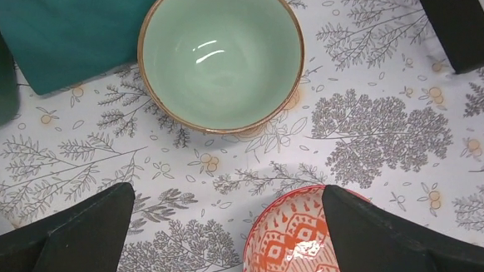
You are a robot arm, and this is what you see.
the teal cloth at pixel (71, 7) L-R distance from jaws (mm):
127 left
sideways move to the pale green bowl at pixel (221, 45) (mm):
7 left
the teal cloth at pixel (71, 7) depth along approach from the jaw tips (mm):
171
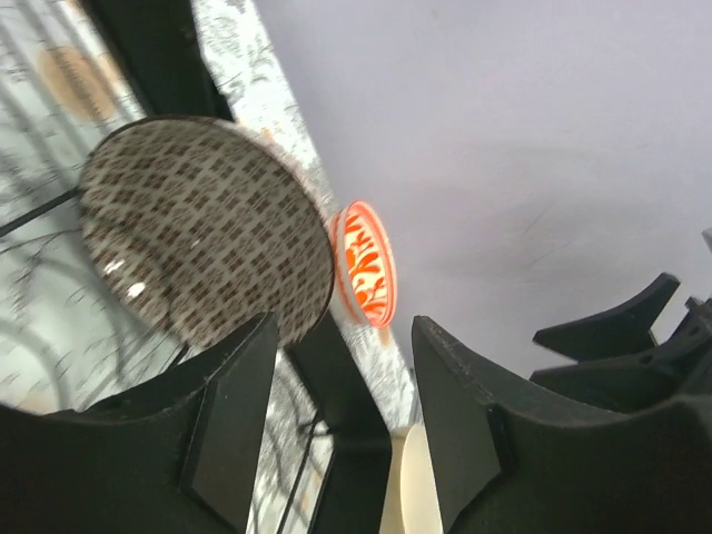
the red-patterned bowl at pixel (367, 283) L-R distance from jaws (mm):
21 right
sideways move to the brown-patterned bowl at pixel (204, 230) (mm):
63 left
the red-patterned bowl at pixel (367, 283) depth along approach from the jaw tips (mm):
189
